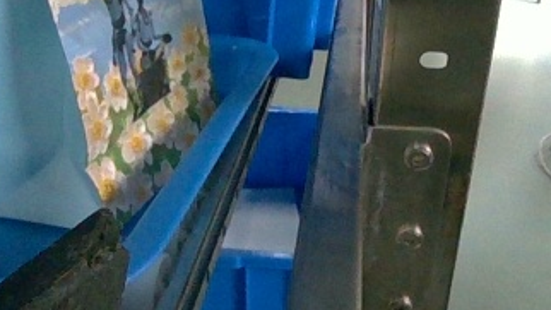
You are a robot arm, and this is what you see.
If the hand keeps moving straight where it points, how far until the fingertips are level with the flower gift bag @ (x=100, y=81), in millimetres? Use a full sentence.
In the pointing direction, the distance still to close between the jaws and the flower gift bag @ (x=100, y=81) is 149 mm.
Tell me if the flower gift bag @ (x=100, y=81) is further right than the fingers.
No
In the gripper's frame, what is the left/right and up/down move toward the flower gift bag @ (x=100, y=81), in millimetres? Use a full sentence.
To center the flower gift bag @ (x=100, y=81) on the tool axis, the gripper moves 107 mm to the left and 62 mm down.
